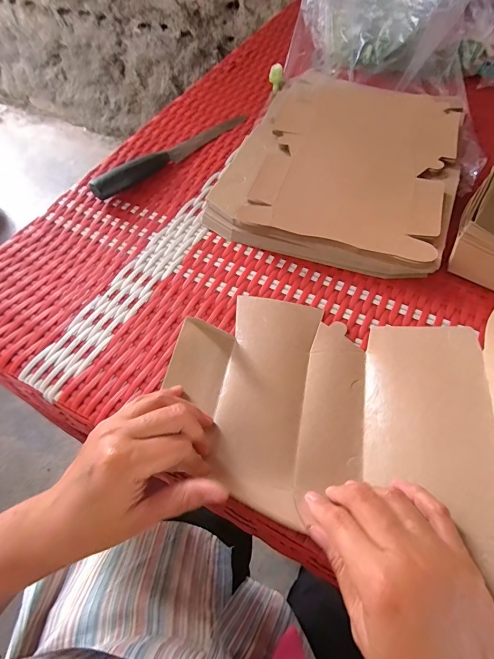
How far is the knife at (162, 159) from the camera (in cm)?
47.6
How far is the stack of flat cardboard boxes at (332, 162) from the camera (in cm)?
45.3
